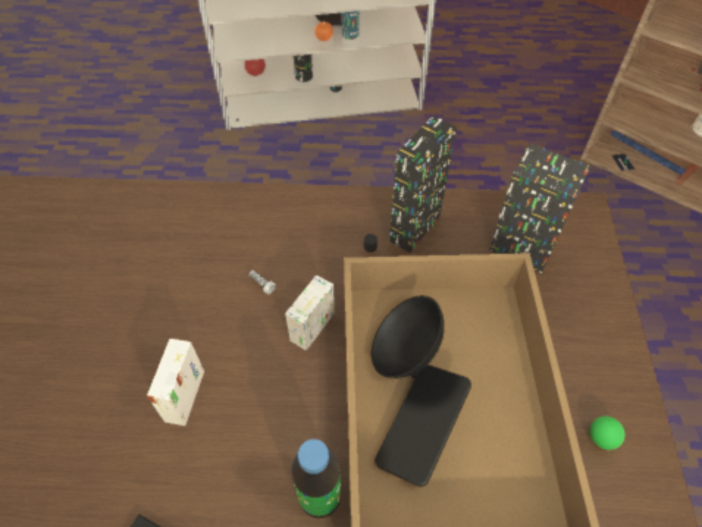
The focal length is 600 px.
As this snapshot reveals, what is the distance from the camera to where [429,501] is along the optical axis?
28.55 inches

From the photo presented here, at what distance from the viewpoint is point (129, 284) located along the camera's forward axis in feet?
2.969

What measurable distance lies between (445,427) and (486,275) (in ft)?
0.793

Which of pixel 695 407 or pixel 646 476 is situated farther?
pixel 695 407

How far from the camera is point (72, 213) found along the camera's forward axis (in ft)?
3.229

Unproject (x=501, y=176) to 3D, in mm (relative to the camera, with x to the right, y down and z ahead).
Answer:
(547, -316, 2188)

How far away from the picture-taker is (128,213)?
98.4cm

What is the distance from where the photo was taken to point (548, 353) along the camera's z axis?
0.757 metres

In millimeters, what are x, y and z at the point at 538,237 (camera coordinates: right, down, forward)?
(267, -38, 863)

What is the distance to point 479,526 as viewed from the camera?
709mm

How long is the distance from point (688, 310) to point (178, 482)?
1.685m

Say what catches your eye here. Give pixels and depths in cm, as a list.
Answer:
- phone [423,424]: 74.7 cm
- bottle [316,479]: 61.4 cm
- box [538,204]: 81.7 cm

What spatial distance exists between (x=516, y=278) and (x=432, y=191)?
0.576 ft

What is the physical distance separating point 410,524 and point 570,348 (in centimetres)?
32.9

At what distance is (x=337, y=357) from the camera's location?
836 millimetres

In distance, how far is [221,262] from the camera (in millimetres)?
928

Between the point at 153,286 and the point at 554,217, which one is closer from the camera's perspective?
the point at 554,217
